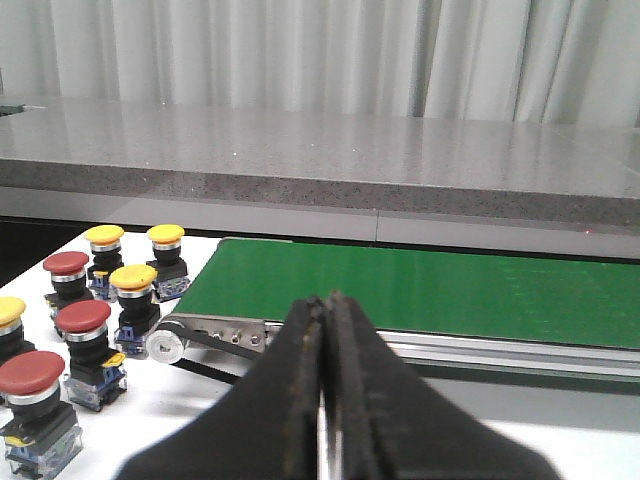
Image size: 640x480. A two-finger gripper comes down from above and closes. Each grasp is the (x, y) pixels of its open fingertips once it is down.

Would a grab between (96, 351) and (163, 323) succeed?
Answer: No

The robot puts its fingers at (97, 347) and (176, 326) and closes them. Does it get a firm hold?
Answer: No

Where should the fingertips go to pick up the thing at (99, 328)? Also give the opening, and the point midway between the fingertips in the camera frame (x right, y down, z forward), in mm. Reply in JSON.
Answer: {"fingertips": [[43, 359], [130, 338]], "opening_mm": 60, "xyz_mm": [-176, 99, 374]}

